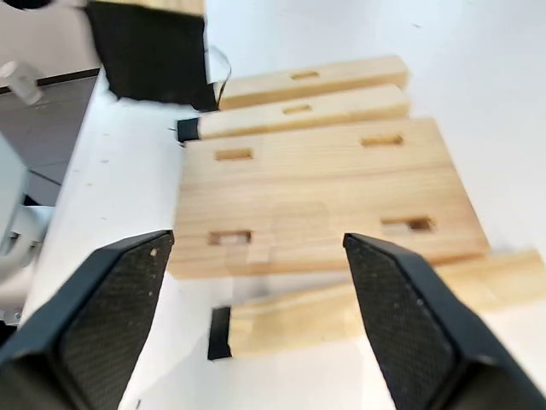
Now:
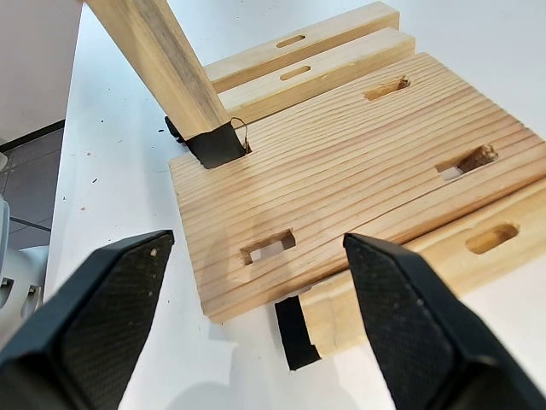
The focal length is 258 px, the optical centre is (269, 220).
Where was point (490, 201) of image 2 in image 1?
hidden
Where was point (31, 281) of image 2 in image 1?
[34, 237]
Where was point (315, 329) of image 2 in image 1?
[234, 334]
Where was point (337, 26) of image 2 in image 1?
[349, 71]
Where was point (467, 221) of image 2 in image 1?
hidden
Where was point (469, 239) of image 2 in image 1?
hidden
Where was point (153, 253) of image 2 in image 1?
on the gripper
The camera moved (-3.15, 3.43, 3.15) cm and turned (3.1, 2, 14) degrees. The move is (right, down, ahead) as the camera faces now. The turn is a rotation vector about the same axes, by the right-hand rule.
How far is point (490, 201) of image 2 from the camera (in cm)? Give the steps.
Match in image 1: hidden, so can't triangulate
Depth by eye ≈ 15.4 cm
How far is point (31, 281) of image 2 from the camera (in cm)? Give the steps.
Match in image 1: (34, 237)
Lens distortion: small
Corrected for the turn = (34, 237) rotated by (-3.1, -2, -14) degrees = (28, 312)
Parallax in y = 312 - 281 = 31 px
Pixels from centre = 312 - 220 = 92 px
Depth = (focal length × move down - pixels from centre × move ahead) / parallax = (258 × 3.43 - 92 × 3.15) / 31 = (884.94 - 289.8) / 31 = 595.14 / 31 = 19.2 cm
